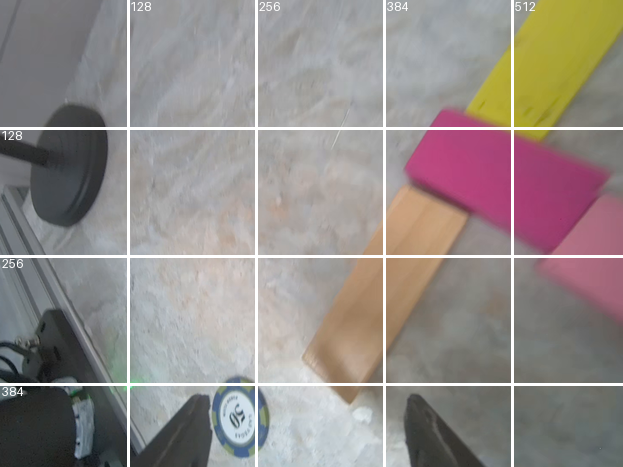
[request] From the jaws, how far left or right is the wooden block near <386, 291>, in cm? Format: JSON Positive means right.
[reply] {"right_cm": 3.5}
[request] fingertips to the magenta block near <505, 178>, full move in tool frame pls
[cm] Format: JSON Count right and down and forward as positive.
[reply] {"right_cm": 7.5, "down_cm": -6.0, "forward_cm": 4.5}
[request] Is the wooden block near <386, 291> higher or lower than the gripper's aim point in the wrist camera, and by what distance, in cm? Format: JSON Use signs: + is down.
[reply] {"down_cm": -1.4}
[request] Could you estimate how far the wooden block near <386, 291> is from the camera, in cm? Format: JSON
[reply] {"result_cm": 12.6}
